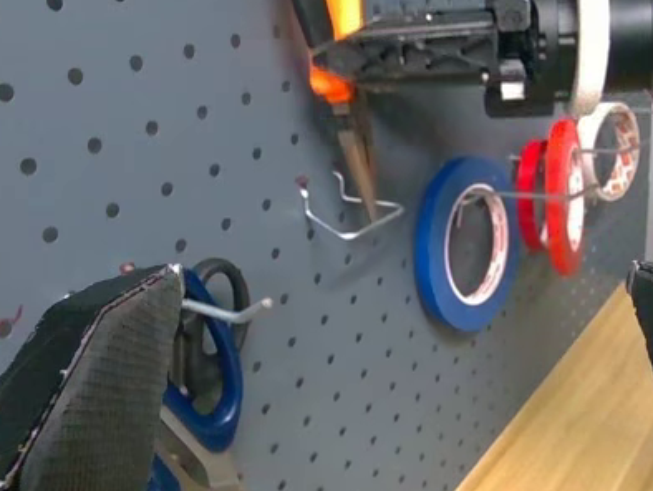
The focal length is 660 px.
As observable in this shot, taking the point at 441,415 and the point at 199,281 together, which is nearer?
the point at 199,281

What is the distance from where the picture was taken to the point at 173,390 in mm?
237

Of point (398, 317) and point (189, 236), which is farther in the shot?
point (398, 317)

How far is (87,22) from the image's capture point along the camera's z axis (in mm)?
219

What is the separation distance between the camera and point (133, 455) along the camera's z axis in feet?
0.28

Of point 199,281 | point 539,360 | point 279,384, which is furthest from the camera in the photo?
point 539,360

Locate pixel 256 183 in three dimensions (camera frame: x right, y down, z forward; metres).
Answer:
(-0.031, -0.027, 0.287)

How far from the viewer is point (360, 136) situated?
1.003ft

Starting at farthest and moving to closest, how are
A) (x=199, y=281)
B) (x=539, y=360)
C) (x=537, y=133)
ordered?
1. (x=539, y=360)
2. (x=537, y=133)
3. (x=199, y=281)

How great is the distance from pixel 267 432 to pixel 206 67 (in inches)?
6.77

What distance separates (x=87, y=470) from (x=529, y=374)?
1.730 ft

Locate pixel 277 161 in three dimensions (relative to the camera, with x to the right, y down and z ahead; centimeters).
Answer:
(-2.2, -3.8, 29.4)

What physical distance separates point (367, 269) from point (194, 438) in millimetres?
147

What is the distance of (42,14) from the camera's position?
0.21 m

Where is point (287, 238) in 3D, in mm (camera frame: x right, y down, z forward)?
(-18, -3, 306)

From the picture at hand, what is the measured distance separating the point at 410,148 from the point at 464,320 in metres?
0.13

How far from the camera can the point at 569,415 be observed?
20.84 inches

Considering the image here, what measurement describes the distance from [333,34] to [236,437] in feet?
0.60

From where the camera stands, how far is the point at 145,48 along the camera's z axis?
0.777ft

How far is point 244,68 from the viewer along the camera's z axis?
0.27m

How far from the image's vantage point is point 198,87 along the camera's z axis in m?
0.26

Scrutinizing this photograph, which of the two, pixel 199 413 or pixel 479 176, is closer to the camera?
pixel 199 413

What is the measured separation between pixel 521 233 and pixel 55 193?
0.35 meters
